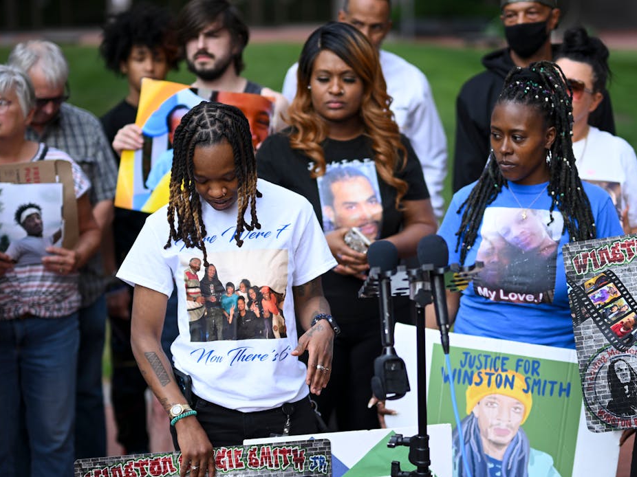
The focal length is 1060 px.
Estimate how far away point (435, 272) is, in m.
3.12
